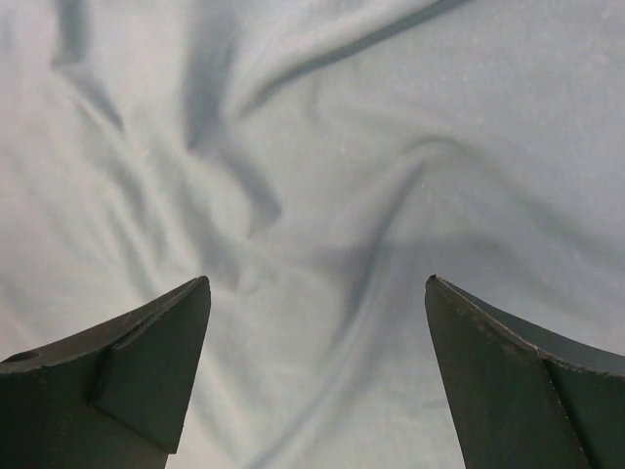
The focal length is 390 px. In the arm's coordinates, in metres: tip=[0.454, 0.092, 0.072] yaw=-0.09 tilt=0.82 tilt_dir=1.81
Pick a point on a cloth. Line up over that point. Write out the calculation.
Cloth: pixel (317, 155)
Spot straight below the gripper: (354, 262)
Error right in the image ~ -0.019 m
Error up in the image ~ 0.057 m
Image right, in the arm's axes = (cos(yaw), sin(yaw)) = (cos(-0.09), sin(-0.09)) = (0.996, -0.090)
Image up, in the arm's axes = (-sin(yaw), cos(yaw)) = (0.090, 0.996)
Move = error right * image right + error up * image up = -0.019 * (0.996, -0.090) + 0.057 * (0.090, 0.996) = (-0.014, 0.058) m
Goal = tip + move = (0.454, 0.092) + (-0.014, 0.058) = (0.440, 0.150) m
Distance to move = sqrt((-0.014)**2 + 0.058**2) = 0.060 m
Lined up before the move (within 0.02 m)? 0.060 >= 0.02, so no
